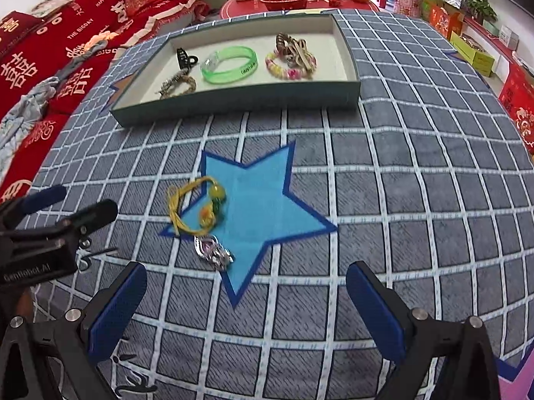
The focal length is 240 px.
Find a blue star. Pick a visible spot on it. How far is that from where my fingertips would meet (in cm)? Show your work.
Where the fingertips would meet: pixel (247, 262), depth ≈ 12.9 cm
Blue star: pixel (263, 214), depth ≈ 17.5 cm
Ahead = object depth - fingertip depth = 17.5 - 12.9 = 4.6 cm
Right of the fingertips ≈ 1.2 cm
Down from the fingertips ≈ -2.4 cm
Distance = sqrt(ahead^2 + right^2 + down^2) = sqrt(4.6^2 + 1.2^2 + (-2.4)^2) = 5.3 cm
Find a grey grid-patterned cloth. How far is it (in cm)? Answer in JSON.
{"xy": [426, 179], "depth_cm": 15.3}
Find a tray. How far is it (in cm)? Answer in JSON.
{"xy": [334, 85], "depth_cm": 18.3}
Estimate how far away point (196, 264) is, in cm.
16.8
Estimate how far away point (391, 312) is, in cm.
6.5
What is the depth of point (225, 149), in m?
0.22
